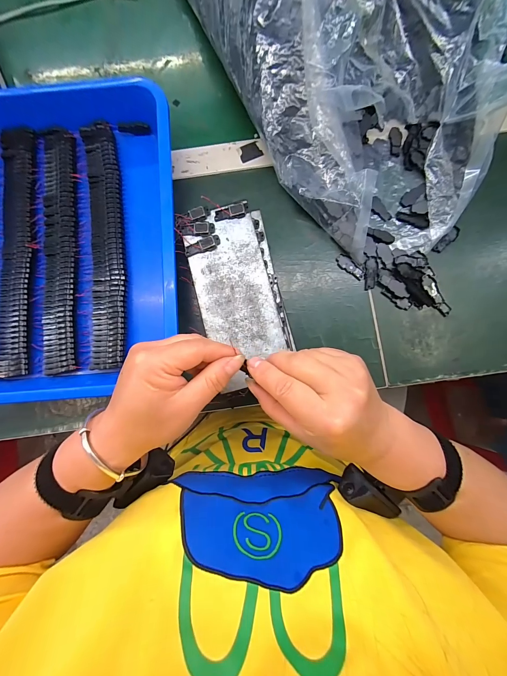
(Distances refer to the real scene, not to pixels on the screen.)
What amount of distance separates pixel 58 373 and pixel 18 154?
28.2 centimetres

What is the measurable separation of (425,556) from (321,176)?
0.385 metres

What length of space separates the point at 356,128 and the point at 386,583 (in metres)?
0.456

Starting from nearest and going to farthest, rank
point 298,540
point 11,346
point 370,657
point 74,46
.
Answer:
1. point 370,657
2. point 298,540
3. point 11,346
4. point 74,46

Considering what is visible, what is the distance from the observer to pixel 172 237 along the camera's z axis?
294 millimetres

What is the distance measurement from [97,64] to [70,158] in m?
0.167

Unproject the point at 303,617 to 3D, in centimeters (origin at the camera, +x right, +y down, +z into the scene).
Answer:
(3.2, 17.8, 17.2)

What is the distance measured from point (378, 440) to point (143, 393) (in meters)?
0.173

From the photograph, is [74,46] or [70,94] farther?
[74,46]

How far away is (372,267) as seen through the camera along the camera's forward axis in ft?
1.078

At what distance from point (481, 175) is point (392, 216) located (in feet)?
0.318

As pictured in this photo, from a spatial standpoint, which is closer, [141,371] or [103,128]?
[141,371]

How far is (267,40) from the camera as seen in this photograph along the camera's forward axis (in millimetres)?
283

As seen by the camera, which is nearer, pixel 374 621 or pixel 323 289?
pixel 374 621

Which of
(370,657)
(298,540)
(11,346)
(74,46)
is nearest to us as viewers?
(370,657)

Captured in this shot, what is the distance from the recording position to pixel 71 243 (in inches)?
12.72

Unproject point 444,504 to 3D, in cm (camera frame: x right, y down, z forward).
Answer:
(15.8, 13.7, 22.4)

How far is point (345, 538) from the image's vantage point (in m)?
0.208

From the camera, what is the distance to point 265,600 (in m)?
0.179

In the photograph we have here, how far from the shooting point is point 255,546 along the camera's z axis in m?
0.203

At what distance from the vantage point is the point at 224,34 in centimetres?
31.1

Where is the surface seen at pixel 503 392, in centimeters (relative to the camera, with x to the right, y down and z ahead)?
(58.5, 12.8, 63.4)

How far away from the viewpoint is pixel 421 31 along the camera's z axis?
29.6cm
